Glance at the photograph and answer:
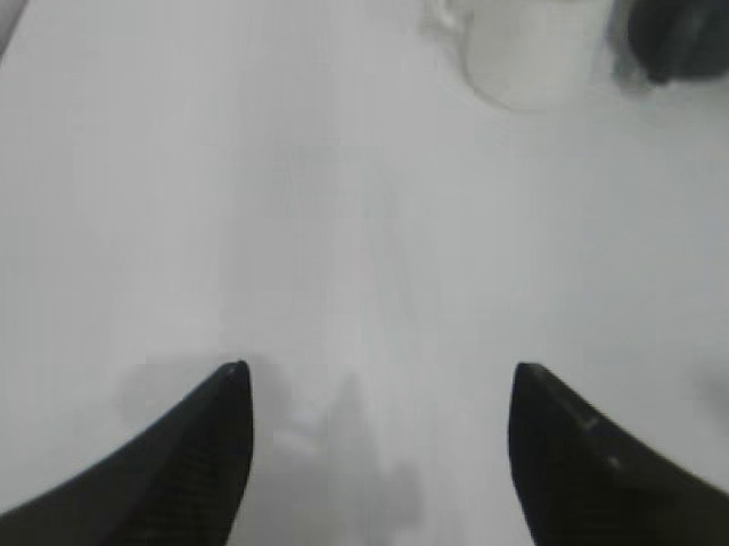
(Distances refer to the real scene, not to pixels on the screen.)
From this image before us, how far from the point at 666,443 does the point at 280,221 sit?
23.9cm

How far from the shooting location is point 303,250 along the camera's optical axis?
336mm

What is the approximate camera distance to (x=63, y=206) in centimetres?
36.0

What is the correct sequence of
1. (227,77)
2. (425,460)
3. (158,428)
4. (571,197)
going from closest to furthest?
1. (158,428)
2. (425,460)
3. (571,197)
4. (227,77)

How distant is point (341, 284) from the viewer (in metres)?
0.322

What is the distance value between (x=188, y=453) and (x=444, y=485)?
20.3 cm

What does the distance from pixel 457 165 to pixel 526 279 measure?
0.093 m

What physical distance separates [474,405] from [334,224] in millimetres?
136

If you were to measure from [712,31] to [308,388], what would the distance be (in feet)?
1.140

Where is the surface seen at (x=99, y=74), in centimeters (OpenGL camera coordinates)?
(-20.2, 13.7, -43.1)

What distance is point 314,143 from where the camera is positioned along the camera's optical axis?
1.260ft

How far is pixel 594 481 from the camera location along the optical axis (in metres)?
0.078

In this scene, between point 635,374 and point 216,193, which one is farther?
point 216,193

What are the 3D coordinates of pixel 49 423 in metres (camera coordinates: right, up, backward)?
(-0.158, -0.085, -0.283)

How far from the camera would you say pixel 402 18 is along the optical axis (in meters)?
0.459

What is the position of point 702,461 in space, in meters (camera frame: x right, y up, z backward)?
(0.158, -0.097, -0.264)

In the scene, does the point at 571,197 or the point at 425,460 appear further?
the point at 571,197

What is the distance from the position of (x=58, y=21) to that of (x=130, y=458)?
1.640ft

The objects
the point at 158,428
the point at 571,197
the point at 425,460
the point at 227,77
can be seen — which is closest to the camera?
the point at 158,428

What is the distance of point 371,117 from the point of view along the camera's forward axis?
396 mm

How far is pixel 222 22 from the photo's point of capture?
1.517 feet

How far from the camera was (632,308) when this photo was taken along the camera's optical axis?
30.8 centimetres

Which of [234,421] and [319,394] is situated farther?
[319,394]
